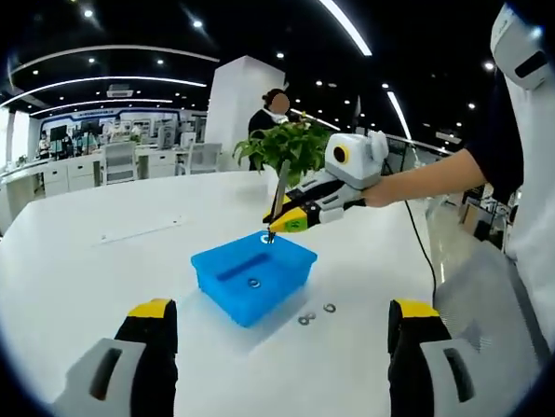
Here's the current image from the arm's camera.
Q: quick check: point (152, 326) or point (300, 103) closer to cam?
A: point (152, 326)
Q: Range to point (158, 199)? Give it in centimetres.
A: 60.8
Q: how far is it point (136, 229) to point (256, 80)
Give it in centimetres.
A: 352.1
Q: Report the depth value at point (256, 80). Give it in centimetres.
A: 300.3
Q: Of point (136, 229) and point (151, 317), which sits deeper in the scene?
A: point (136, 229)
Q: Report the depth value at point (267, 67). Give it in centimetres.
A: 304.6
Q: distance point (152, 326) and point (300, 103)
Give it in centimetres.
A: 555.8
